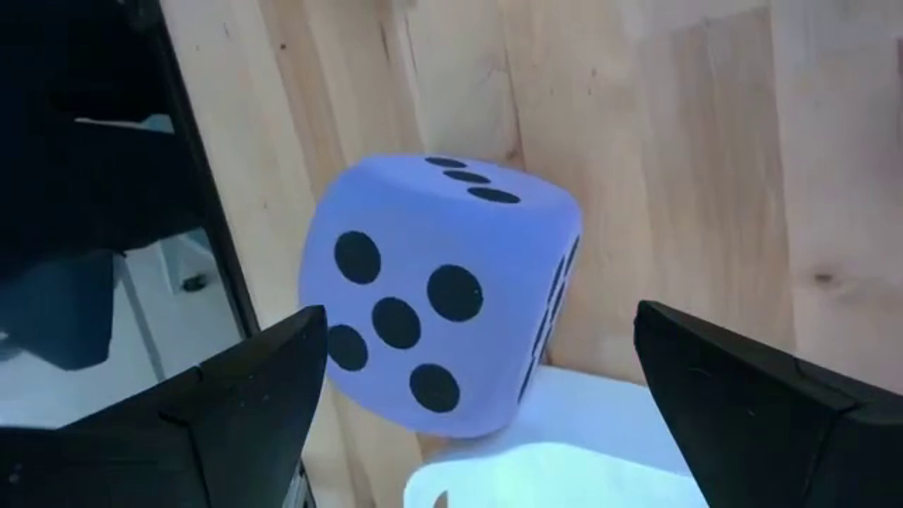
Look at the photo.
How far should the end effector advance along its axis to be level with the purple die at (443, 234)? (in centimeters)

2.5

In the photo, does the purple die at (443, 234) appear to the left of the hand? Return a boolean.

True

